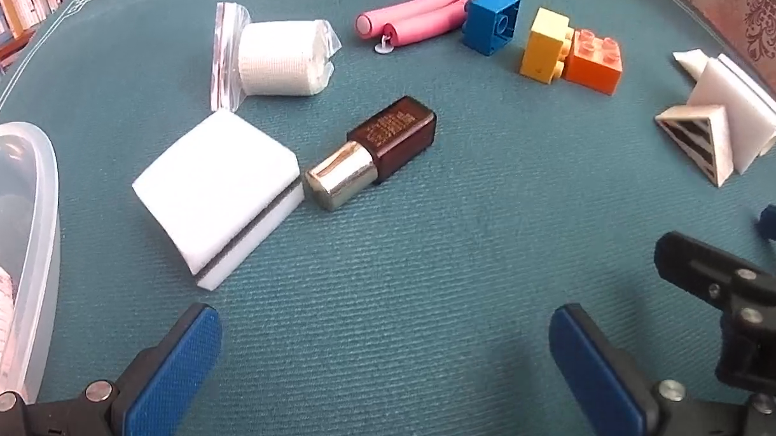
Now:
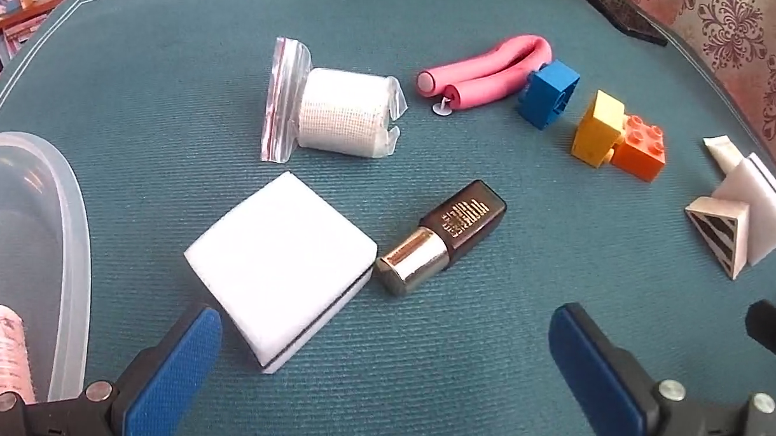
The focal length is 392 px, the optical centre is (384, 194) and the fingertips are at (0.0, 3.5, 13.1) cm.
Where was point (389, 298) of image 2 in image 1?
[323, 214]
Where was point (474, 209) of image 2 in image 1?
[399, 120]
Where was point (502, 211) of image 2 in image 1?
[433, 122]
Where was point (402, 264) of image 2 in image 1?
[328, 177]
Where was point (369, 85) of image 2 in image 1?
[301, 29]
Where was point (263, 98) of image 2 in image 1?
[211, 59]
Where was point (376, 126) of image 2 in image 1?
[306, 62]
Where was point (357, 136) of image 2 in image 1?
[291, 74]
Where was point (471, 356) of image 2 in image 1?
[407, 264]
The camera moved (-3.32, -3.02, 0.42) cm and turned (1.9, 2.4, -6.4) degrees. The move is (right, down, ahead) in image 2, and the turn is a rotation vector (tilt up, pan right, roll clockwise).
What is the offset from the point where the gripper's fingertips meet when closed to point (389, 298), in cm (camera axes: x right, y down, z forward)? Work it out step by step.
Same point in image 1: (323, 214)
Lens distortion: small
Without the rotation = (323, 214) rotated by (-1.9, -2.4, 6.4) degrees = (303, 219)
Disparity in x = 303 - 389 = -86 px
Pixels from centre = 303 - 384 = -81 px
Depth = (focal length · move right - pixels from centre · move ahead) / disparity = (392 · (-3.32) - (-81) · 0.42) / (-86) = (-1301.44 - (-34.02)) / (-86) = -1267.42 / (-86) = 14.7 cm
Right of the camera = (x - centre x) · depth / focal length = (389 - 384) · 14.7 / 392 = 0.2 cm
Down from the camera = (y - centre y) · depth / focal length = (298 - 194) · 14.7 / 392 = 3.9 cm
From the fingertips = (right, down, depth) - fingertips = (0.2, 3.9, 14.7) - (0.0, 3.5, 13.1) = (0.2, 0.4, 1.6) cm
If I closed now, would that point be between the fingertips? no
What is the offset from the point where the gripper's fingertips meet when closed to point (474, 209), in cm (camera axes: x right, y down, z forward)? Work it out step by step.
Same point in image 1: (399, 120)
Lens distortion: small
Without the rotation = (399, 120) rotated by (-1.9, -2.4, 6.4) degrees = (390, 135)
Disparity in x = 390 - 474 = -84 px
Pixels from centre = 390 - 384 = 6 px
Depth = (focal length · move right - pixels from centre · move ahead) / disparity = (392 · (-3.32) - 6 · 0.42) / (-84) = (-1301.44 - 2.52) / (-84) = -1303.96 / (-84) = 15.5 cm
Right of the camera = (x - centre x) · depth / focal length = (474 - 384) · 15.5 / 392 = 3.6 cm
Down from the camera = (y - centre y) · depth / focal length = (209 - 194) · 15.5 / 392 = 0.6 cm
From the fingertips = (right, down, depth) - fingertips = (3.6, 0.6, 15.5) - (0.0, 3.5, 13.1) = (3.6, -2.9, 2.4) cm
If I closed now, would that point be between the fingertips? no
